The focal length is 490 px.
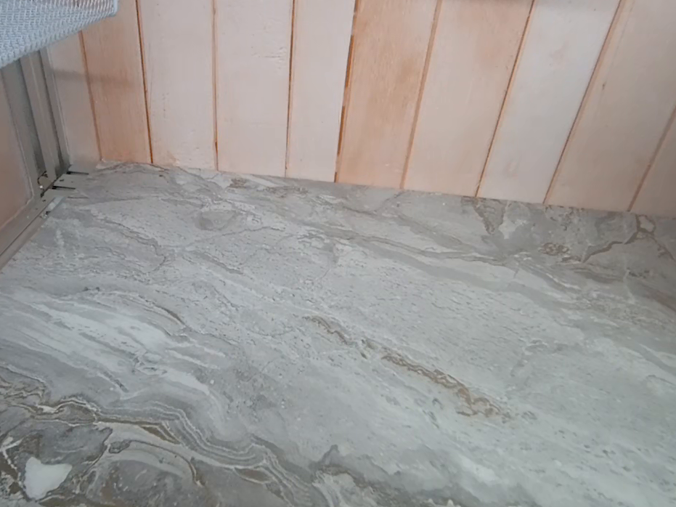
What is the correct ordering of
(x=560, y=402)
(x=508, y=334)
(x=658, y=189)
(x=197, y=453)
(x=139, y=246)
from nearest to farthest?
1. (x=197, y=453)
2. (x=560, y=402)
3. (x=508, y=334)
4. (x=139, y=246)
5. (x=658, y=189)

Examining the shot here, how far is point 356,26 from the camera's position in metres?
0.416

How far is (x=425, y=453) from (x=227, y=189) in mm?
273

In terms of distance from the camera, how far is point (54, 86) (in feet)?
1.426

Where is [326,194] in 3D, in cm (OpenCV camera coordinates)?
(-1.3, -4.8, 43.6)

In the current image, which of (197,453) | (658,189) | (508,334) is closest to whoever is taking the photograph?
(197,453)

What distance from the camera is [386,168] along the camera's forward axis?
18.62 inches

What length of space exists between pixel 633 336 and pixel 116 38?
1.488 ft

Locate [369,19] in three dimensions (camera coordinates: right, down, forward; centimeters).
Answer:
(2.3, -18.0, 41.4)

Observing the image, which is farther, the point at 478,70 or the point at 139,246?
the point at 478,70

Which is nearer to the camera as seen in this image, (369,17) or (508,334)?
(508,334)

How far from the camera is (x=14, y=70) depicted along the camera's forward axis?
1.249ft

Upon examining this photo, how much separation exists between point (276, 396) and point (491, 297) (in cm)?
16.7

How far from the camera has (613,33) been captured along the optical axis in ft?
1.371

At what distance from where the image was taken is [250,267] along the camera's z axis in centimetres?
34.1

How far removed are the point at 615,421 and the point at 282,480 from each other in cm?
17.8

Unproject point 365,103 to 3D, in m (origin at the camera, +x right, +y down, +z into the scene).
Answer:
(0.021, -0.124, 0.445)

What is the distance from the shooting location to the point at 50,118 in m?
0.431

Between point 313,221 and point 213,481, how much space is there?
0.736 ft

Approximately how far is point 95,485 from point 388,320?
0.609ft

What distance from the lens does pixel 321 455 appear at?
0.760 feet

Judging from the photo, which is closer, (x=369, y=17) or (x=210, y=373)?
(x=210, y=373)

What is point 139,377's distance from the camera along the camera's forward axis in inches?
10.00
